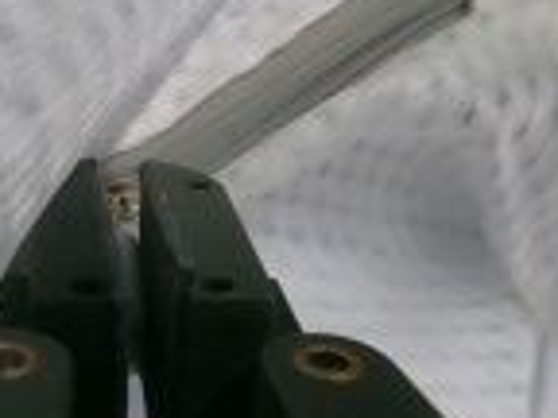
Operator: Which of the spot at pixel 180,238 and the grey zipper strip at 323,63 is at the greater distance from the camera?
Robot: The grey zipper strip at 323,63.
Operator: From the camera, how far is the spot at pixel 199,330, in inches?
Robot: 3.2 inches.
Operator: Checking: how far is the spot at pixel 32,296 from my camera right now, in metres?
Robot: 0.082 metres.
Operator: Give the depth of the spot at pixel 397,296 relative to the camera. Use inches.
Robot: 6.3 inches.
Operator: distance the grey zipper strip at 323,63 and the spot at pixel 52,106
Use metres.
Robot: 0.057 metres.
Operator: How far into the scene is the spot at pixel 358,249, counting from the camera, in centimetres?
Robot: 15.6 centimetres.
